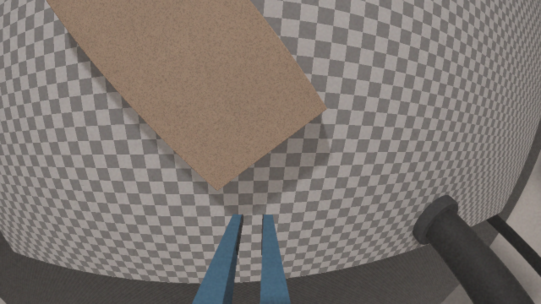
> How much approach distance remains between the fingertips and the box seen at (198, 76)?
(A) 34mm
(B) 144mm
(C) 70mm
(A) 34mm
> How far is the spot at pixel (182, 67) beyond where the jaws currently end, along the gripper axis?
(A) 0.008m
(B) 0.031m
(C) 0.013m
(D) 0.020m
(B) 0.031m
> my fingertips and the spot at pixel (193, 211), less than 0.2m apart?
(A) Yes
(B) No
(A) Yes
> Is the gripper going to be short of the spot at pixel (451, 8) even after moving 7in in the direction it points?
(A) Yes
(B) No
(B) No
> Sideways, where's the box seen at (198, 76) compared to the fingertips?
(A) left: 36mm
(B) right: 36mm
(A) left: 36mm
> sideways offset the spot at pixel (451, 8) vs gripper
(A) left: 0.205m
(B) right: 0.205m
(B) right: 0.205m
